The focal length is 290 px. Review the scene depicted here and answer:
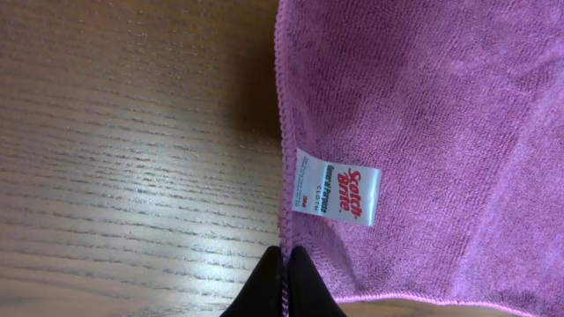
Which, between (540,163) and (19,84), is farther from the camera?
(540,163)

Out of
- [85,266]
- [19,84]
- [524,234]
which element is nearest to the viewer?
[19,84]

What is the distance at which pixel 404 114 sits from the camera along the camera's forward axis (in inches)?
5.31

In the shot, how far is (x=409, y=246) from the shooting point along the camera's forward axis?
0.490ft

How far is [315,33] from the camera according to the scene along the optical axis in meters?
0.12

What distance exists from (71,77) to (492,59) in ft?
0.61

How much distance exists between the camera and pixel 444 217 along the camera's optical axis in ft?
0.48

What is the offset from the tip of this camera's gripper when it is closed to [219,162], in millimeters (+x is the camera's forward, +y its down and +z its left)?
(38, -32, 29)

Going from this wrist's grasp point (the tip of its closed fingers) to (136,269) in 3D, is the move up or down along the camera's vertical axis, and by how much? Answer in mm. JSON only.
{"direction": "down", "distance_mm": 22}

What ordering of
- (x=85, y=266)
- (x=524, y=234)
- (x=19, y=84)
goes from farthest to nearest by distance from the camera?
1. (x=524, y=234)
2. (x=85, y=266)
3. (x=19, y=84)

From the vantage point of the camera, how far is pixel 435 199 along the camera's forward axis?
5.72 inches

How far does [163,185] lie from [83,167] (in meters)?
0.04

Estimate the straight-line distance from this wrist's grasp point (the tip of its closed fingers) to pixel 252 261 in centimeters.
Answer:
6.0

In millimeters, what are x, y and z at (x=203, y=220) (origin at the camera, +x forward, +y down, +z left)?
(140, 30, 40)

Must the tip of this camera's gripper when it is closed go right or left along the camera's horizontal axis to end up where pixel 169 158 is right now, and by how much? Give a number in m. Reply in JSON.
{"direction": "left", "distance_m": 0.051}

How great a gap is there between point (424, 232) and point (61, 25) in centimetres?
18.8

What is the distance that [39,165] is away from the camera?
12.3cm

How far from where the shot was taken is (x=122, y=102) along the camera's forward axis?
0.12 m

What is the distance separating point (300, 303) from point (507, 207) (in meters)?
0.15

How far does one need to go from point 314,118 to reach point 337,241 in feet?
0.20

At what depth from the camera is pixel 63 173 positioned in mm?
125

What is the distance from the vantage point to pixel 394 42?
126 mm

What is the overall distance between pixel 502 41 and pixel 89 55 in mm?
180

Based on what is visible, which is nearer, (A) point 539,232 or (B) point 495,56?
(B) point 495,56

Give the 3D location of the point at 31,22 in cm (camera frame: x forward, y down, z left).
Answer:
(10.9, -5.2, 9.7)

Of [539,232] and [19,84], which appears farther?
[539,232]

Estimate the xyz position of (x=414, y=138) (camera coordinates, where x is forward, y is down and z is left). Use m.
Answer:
(0.138, -0.010, -0.063)
